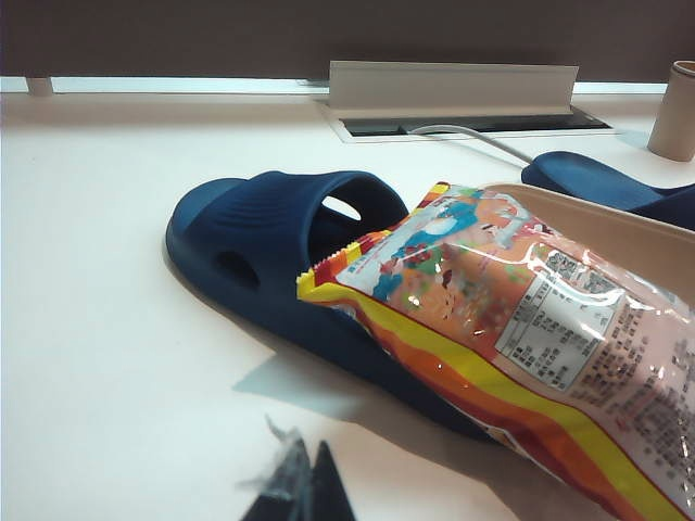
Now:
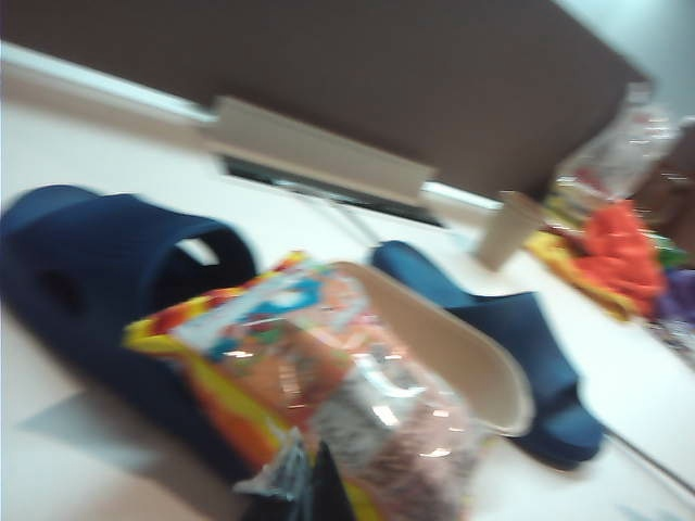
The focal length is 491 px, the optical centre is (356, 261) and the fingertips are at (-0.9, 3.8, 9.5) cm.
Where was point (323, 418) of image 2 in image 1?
[513, 339]
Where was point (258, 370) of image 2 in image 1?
[429, 300]
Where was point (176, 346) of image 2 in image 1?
[344, 291]
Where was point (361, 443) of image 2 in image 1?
[564, 359]
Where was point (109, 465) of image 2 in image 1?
[319, 414]
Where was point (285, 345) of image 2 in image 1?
[451, 270]
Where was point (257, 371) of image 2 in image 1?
[428, 302]
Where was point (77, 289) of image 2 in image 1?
[249, 261]
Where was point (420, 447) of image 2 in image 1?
[639, 354]
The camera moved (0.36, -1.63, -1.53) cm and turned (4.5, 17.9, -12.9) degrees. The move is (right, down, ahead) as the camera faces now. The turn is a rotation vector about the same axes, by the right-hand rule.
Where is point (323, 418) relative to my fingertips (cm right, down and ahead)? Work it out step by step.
Match in image 1: (513, 339)
Lens distortion: small
With the camera's turn undone = (513, 339) rotated by (-4.5, -17.9, 12.9) degrees = (332, 390)
Disparity in y = 390 - 418 = -28 px
Pixels from centre = 390 - 261 = 129 px
Depth = (focal length * move down - pixels from centre * move ahead) / disparity = (491 * (-1.63) - 129 * (-1.53)) / (-28) = (-800.33 - (-197.37)) / (-28) = -602.96 / (-28) = 21.5 cm
Right of the camera = (x - centre x) * depth / focal length = (323 - 356) * 21.5 / 491 = -1.4 cm
Down from the camera = (y - centre y) * depth / focal length = (418 - 261) * 21.5 / 491 = 6.9 cm
From the fingertips = (right, down, depth) - fingertips = (-1.4, 6.9, 21.5) - (-0.9, 3.8, 9.5) = (-0.5, 3.1, 12.0) cm
Would closing now pinch that exact spot? no
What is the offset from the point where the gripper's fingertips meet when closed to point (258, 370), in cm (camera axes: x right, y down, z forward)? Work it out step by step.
Match in image 1: (429, 300)
Lens distortion: small
With the camera's turn undone = (429, 300) rotated by (-4.5, -17.9, 12.9) degrees = (260, 338)
Disparity in y = 338 - 370 = -32 px
Pixels from centre = 338 - 261 = 77 px
Depth = (focal length * move down - pixels from centre * move ahead) / disparity = (491 * (-1.63) - 77 * (-1.53)) / (-32) = (-800.33 - (-117.81)) / (-32) = -682.52 / (-32) = 21.3 cm
Right of the camera = (x - centre x) * depth / focal length = (258 - 356) * 21.3 / 491 = -4.3 cm
Down from the camera = (y - centre y) * depth / focal length = (370 - 261) * 21.3 / 491 = 4.7 cm
From the fingertips = (right, down, depth) - fingertips = (-4.3, 4.7, 21.3) - (-0.9, 3.8, 9.5) = (-3.4, 0.9, 11.8) cm
Would closing now pinch that exact spot? no
